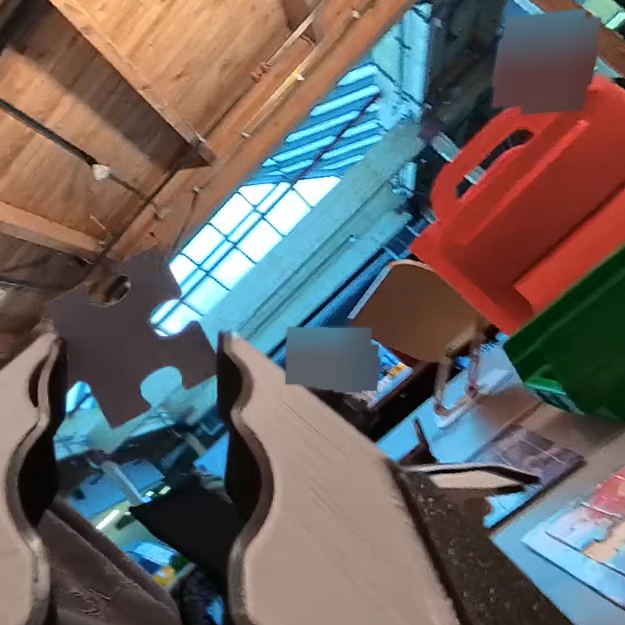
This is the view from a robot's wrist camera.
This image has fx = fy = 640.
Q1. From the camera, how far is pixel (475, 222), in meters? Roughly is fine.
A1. 0.94

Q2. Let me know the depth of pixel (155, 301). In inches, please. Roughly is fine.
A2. 6

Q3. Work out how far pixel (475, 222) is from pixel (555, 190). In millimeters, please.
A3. 92

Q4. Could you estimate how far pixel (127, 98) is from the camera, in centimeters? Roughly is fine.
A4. 471

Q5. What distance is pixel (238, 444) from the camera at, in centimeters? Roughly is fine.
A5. 10

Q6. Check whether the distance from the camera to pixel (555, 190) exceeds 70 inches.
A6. No.

